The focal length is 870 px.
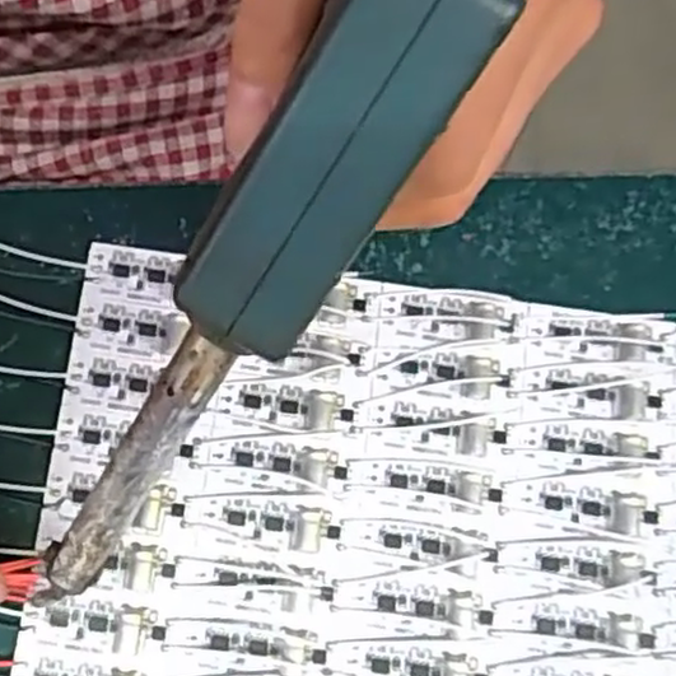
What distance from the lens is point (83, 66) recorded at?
338 millimetres

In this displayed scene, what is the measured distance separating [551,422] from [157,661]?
139mm

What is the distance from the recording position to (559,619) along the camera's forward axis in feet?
0.834

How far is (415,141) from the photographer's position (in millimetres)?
164

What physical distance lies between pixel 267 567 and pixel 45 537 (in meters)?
0.066

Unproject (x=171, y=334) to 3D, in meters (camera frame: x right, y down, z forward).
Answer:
(-0.052, 0.000, 0.265)

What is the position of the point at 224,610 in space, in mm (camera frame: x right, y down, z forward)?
(-33, 79, 241)

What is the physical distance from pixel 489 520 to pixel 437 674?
0.156 ft

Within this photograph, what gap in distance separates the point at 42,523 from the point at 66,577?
0.040 metres

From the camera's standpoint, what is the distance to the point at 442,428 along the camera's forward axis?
26.9 centimetres

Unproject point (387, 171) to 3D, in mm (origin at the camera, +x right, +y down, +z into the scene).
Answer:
(8, -29, 165)

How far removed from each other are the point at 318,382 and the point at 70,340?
0.077m

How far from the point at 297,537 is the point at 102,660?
6.6cm

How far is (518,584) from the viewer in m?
0.256

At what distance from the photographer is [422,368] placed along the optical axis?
0.904 feet

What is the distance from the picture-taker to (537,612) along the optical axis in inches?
10.02

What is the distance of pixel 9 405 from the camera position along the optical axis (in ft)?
0.828

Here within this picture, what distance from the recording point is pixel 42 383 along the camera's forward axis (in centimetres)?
25.6
